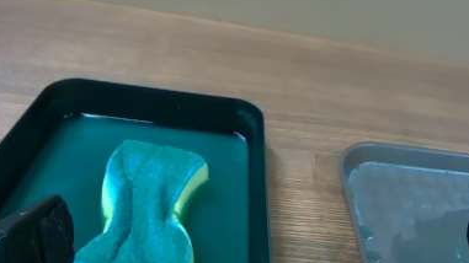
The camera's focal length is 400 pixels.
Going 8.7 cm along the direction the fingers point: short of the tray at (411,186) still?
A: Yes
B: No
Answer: A
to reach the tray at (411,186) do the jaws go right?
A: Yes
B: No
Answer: A
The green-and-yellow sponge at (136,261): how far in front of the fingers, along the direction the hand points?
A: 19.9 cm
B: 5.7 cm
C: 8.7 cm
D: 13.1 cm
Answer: C
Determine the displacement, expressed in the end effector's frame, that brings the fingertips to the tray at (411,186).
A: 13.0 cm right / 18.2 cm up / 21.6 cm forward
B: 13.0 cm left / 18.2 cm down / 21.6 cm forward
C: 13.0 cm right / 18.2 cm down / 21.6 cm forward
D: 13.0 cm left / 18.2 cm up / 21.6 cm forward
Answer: C
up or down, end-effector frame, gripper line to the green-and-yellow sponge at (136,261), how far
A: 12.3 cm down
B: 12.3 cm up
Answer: A
